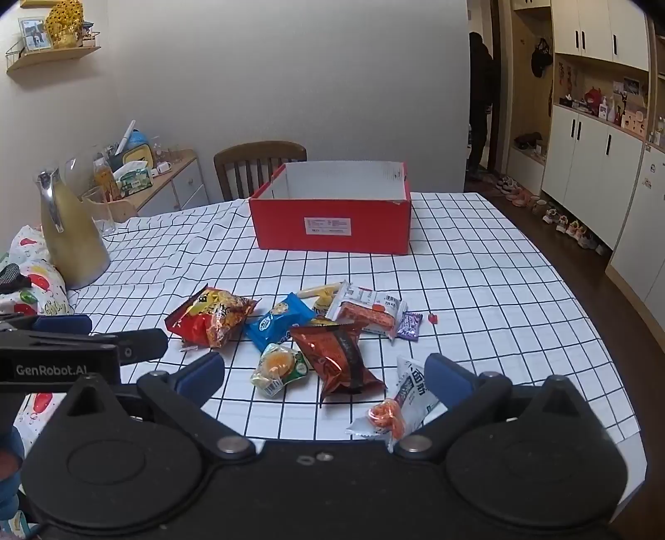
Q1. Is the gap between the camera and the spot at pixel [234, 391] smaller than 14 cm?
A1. No.

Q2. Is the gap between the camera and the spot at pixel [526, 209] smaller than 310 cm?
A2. Yes.

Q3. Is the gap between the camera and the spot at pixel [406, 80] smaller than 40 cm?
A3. No.

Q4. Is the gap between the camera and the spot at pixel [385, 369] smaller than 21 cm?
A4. No.

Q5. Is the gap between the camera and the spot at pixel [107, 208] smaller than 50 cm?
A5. No.

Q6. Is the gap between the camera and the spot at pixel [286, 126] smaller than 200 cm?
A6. Yes.

